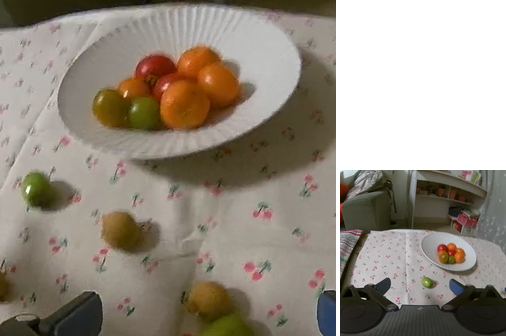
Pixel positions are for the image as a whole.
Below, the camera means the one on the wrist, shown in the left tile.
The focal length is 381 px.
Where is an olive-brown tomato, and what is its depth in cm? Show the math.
Pixel: (109, 108)
Opposite edges: (108, 127), (111, 88)
Size in the image = √((111 − 108)² + (127 − 88)²) = 39 px
Physical size ≈ 3.1 cm
Distance = focal length × physical size / size in the image = 381 × 3.1 / 39 = 30.3 cm
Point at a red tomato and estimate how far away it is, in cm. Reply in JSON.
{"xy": [154, 66], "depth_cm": 31.5}
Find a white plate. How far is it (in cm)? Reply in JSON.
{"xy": [280, 86], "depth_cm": 28.2}
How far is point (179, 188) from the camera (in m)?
0.28
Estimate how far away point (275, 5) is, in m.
1.06
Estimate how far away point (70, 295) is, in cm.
24.7
